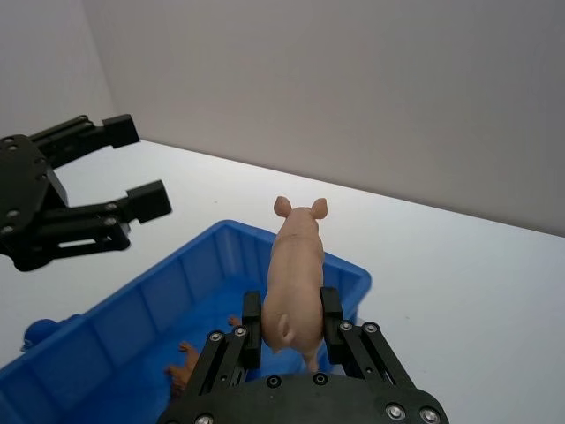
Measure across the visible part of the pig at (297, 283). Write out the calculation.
Physical size ~ 2.7 cm
Edges: (268, 282), (322, 284)
Size in pixels = sqrt((322 - 268)**2 + (284 - 282)**2) = 54 px
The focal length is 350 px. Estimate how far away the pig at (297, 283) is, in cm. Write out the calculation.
Distance from the camera = focal length * physical size / size in pixels = 350 * 2.7 / 54 = 17.5 cm
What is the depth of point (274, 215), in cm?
52.3
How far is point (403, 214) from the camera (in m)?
0.494
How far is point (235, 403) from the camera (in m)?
0.103
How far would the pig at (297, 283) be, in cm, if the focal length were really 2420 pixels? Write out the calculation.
Distance from the camera = focal length * physical size / size in pixels = 2420 * 2.7 / 54 = 121.0 cm
